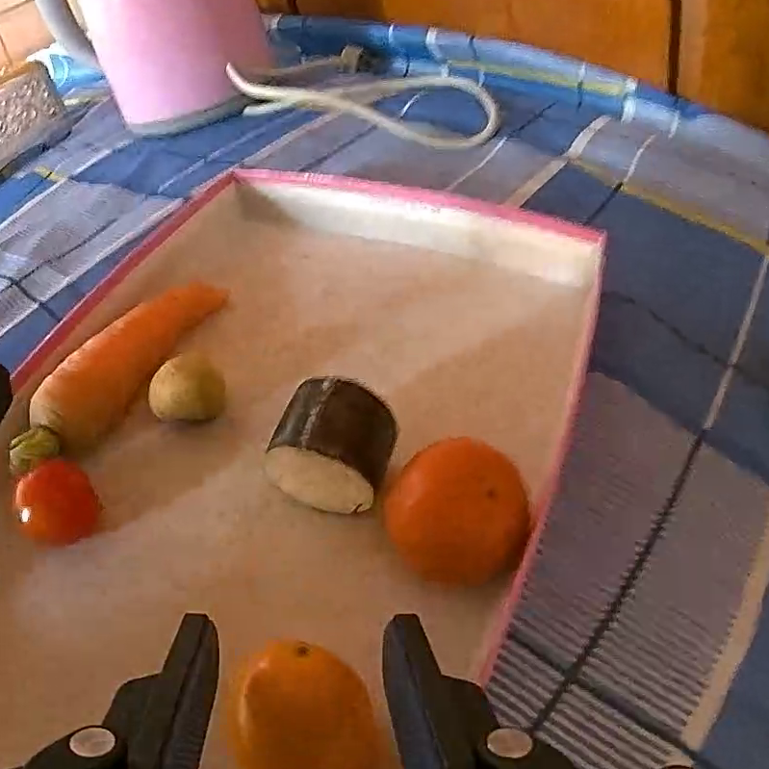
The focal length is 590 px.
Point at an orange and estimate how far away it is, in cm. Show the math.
Position in the image: (458, 511)
Edge pixels: (419, 451), (497, 574)
Apparent span = sqrt((497 - 419)^2 + (574 - 451)^2) = 146 px
Actual span: about 3.8 cm
Depth = focal length * actual span / apparent span = 590 * 3.8 / 146 = 15.4 cm
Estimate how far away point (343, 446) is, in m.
0.160
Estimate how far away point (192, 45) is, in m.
0.366
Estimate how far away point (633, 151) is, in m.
0.282
